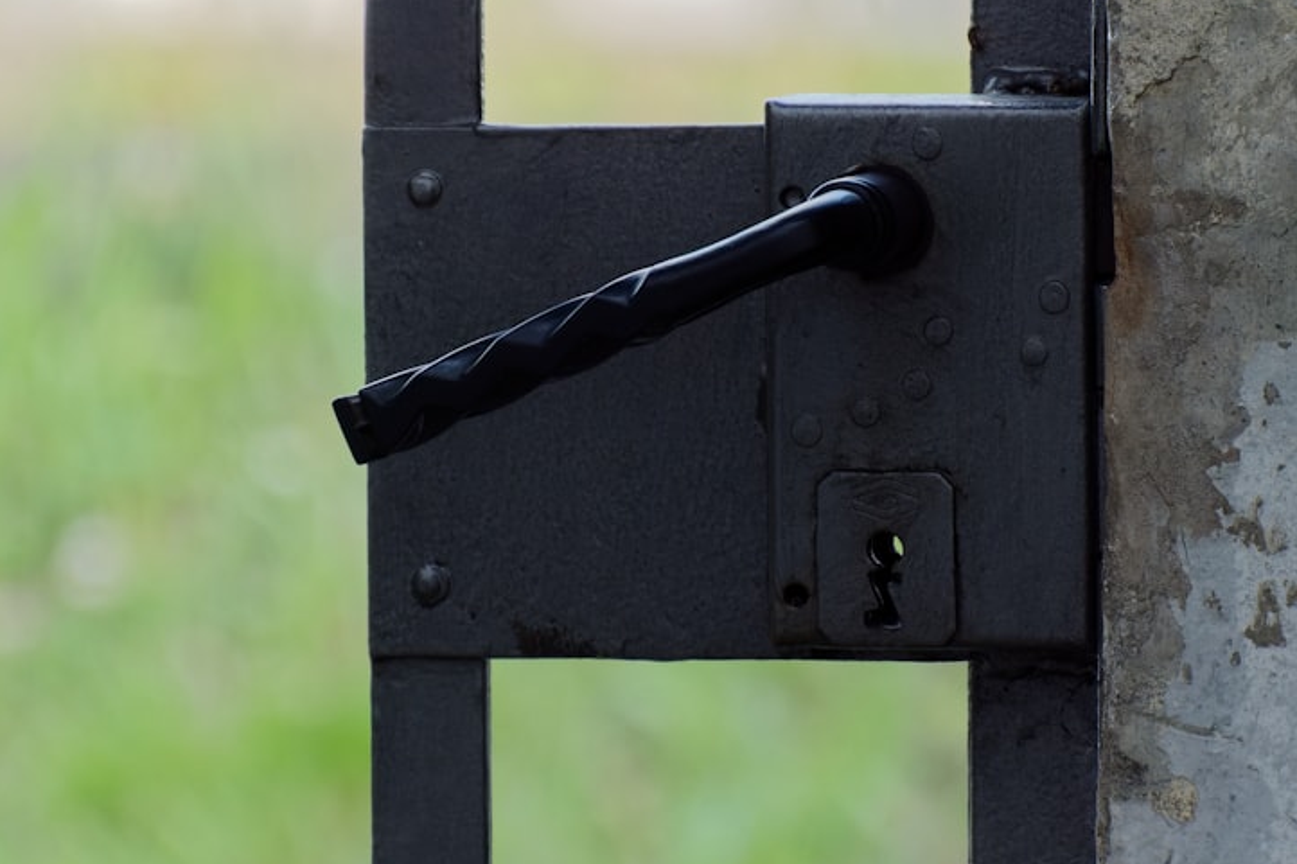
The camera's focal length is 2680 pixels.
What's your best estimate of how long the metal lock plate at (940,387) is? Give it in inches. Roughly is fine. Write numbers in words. five inches
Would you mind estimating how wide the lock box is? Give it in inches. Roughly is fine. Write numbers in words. seven inches
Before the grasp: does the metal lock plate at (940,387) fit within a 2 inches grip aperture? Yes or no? no
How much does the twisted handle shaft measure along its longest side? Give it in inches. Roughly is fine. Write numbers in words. six inches
